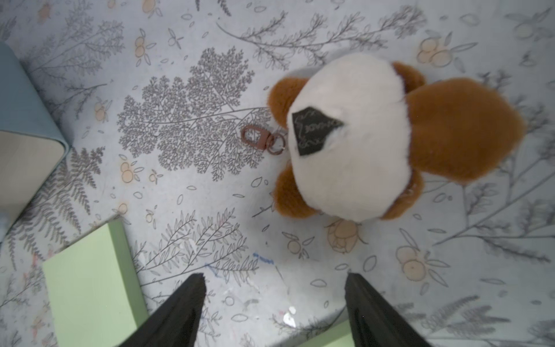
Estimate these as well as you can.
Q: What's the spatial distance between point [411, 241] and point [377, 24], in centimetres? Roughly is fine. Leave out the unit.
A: 12
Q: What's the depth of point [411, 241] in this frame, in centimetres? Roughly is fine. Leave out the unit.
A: 10
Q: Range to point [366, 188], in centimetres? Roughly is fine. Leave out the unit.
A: 8
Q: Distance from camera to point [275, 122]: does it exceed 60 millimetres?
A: Yes
